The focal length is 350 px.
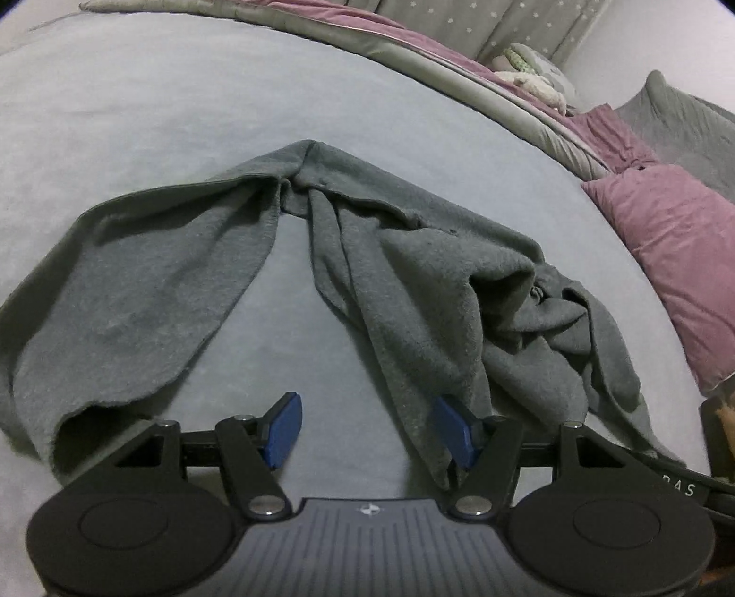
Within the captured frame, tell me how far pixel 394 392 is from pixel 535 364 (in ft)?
0.32

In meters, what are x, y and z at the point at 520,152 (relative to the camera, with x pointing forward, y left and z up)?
(0.701, -0.346, 0.336)

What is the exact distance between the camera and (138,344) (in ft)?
0.47

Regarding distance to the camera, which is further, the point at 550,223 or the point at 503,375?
the point at 550,223

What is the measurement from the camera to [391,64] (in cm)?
77.7

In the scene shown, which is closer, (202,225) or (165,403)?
(165,403)

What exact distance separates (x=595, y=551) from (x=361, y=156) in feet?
1.23

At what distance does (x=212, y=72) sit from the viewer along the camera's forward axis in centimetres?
39.0

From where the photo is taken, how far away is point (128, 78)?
311mm

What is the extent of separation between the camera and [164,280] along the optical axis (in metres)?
0.17

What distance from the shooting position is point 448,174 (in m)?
0.42

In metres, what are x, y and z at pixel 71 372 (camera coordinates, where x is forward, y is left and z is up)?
(0.114, 0.134, -0.031)

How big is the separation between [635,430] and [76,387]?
0.40 metres

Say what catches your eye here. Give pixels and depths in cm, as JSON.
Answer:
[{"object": "crumpled grey knit garment", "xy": [414, 284], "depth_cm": 18.1}]

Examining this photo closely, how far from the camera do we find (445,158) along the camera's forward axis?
0.45 meters

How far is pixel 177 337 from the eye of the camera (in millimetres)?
157

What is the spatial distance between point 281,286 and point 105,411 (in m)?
0.12
